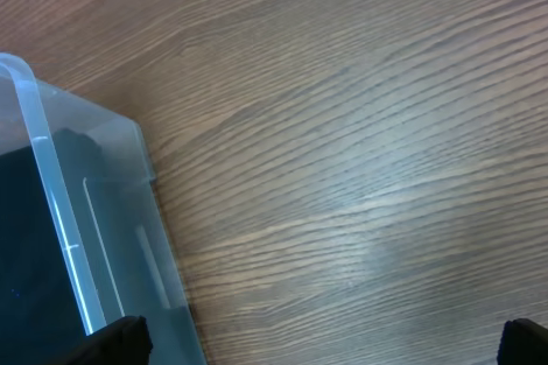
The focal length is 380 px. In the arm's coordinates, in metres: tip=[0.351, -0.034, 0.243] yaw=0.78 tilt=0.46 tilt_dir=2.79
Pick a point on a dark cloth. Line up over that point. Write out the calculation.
Dark cloth: at (7, 224)
Spot straight below the gripper: (383, 235)
Error right in the picture ≈ -0.364 m
Error up in the picture ≈ 0.006 m
Picture right, in the arm's axes = (cos(yaw), sin(yaw)) = (cos(0.78), sin(0.78)) = (0.711, 0.703)
Picture up, in the arm's axes = (-sin(yaw), cos(yaw)) = (-0.703, 0.711)
Move = error right × picture right + error up × picture up = -0.364 × (0.711, 0.703) + 0.006 × (-0.703, 0.711) = (-0.263, -0.252) m
Goal = tip + move = (0.351, -0.034) + (-0.263, -0.252) = (0.088, -0.286) m
Length of the move = √((-0.263)² + (-0.252)²) = 0.364 m
Lined up before the move (within 0.02 m)? 0.364 ≥ 0.02, so no
